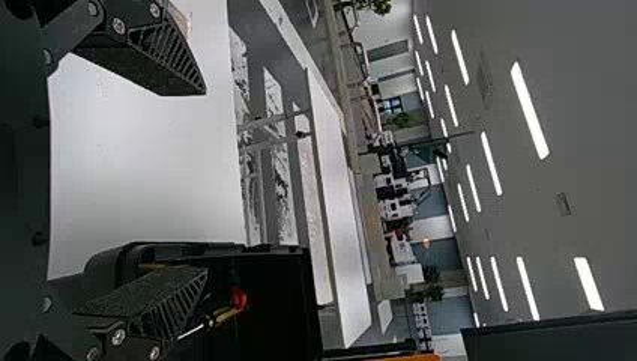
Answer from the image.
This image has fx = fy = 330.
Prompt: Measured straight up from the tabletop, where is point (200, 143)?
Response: roughly 0.0 centimetres

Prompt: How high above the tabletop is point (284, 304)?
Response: roughly 10.2 centimetres

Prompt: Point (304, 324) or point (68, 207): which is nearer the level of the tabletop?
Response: point (68, 207)

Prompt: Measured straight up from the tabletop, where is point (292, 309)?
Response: roughly 11.4 centimetres

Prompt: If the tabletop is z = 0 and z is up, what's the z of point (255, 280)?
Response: roughly 5.5 centimetres

